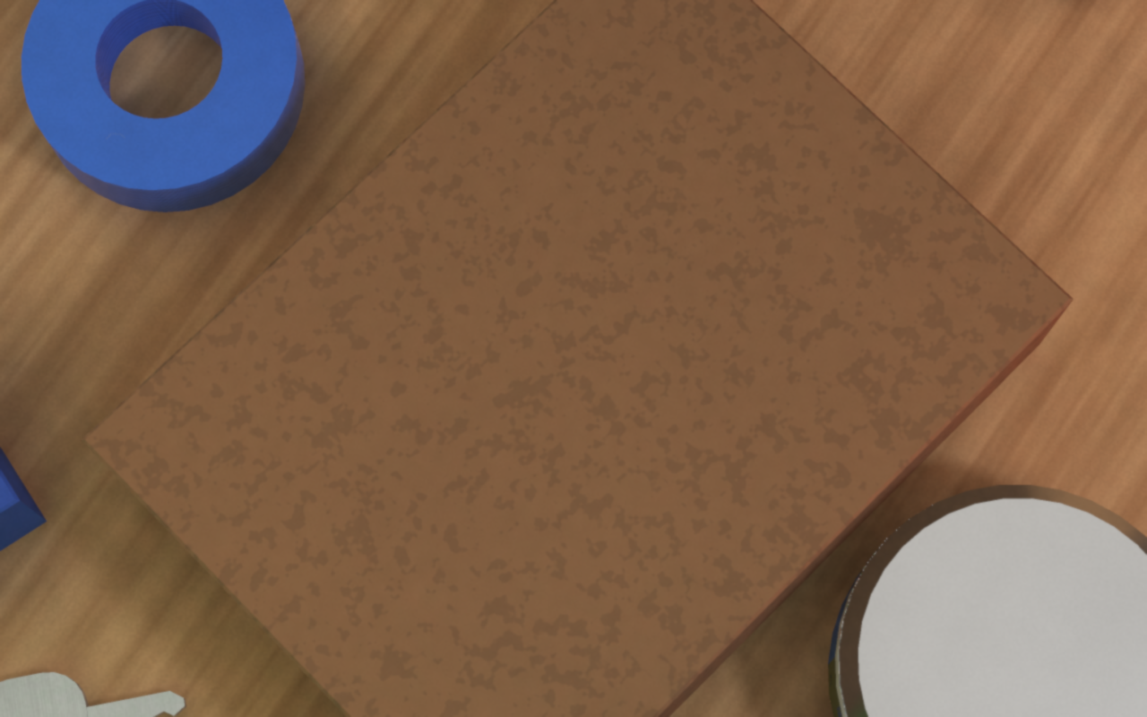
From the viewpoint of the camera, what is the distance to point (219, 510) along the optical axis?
1.835 feet

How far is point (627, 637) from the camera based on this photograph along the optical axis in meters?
0.55

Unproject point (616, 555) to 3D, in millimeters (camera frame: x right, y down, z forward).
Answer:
(10, 45, 556)

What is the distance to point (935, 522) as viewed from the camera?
57.0 cm

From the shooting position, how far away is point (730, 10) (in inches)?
23.09

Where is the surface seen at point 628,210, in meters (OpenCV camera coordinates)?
(0.013, -0.035, 0.575)

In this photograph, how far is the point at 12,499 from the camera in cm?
57.7

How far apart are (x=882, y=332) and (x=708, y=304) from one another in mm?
41

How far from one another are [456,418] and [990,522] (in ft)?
0.41

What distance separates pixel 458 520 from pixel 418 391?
3.2 cm

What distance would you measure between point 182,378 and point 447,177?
78mm

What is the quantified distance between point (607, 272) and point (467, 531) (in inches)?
2.72

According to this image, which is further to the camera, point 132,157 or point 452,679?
point 132,157

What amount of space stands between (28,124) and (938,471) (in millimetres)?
249

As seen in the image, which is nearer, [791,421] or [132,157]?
[791,421]

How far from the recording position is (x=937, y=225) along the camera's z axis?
1.883 ft

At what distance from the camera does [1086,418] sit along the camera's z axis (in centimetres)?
61.1

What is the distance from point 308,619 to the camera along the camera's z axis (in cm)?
55.3

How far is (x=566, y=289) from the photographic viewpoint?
57.1cm

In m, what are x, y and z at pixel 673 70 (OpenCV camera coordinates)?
(0.024, -0.069, 0.583)
